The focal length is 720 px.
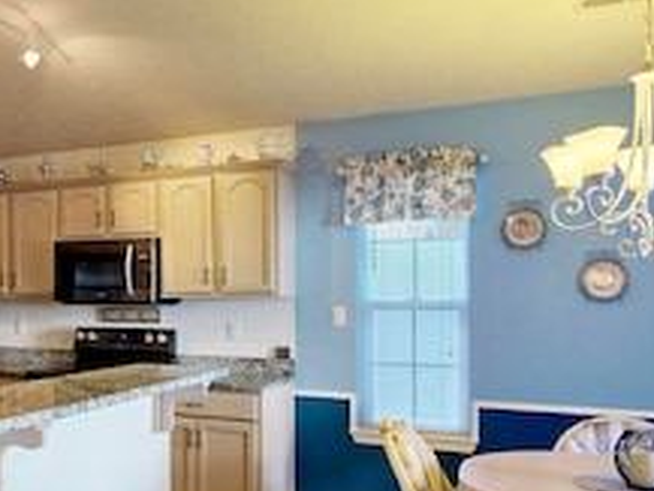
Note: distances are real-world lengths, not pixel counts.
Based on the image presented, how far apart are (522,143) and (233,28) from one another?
167cm

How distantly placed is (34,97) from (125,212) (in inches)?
33.6

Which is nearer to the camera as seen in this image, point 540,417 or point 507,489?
point 507,489

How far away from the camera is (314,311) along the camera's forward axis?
433 cm

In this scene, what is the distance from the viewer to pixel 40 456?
5.91ft

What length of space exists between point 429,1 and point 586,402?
2.14m

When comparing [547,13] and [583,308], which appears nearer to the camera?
[547,13]

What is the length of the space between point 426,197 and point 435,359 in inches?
35.7

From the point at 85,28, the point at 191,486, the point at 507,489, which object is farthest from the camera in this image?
the point at 191,486

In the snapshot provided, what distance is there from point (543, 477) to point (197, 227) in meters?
2.31

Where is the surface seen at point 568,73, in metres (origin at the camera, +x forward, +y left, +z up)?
(3.92, -1.05, 0.79)

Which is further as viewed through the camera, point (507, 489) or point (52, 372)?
point (52, 372)

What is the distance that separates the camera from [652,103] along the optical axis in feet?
8.47

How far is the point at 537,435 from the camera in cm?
405

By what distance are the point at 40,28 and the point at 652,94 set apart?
249cm

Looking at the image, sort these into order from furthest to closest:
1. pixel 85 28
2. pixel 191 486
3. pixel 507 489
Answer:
pixel 191 486
pixel 85 28
pixel 507 489

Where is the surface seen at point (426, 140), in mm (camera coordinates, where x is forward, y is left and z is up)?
(4247, -460, 556)

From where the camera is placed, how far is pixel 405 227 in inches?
171

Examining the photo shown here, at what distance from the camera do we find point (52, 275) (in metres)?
4.30

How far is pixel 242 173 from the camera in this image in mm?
4133

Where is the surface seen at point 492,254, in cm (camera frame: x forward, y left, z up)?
(417, -79, -7)

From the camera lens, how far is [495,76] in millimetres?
3915

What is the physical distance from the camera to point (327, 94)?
4022 millimetres
